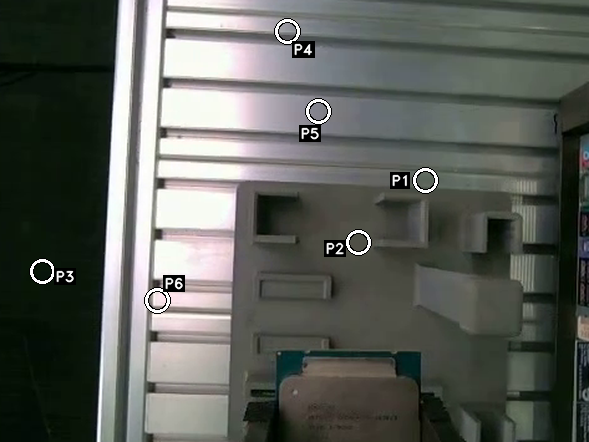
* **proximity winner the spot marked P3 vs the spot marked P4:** The spot marked P4.
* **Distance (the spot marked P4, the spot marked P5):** 0.07 metres.
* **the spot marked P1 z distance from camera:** 0.39 metres.
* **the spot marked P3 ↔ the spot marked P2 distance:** 1.08 metres.
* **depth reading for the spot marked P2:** 0.39 metres.
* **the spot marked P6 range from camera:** 0.39 metres.
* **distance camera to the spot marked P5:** 0.40 metres.
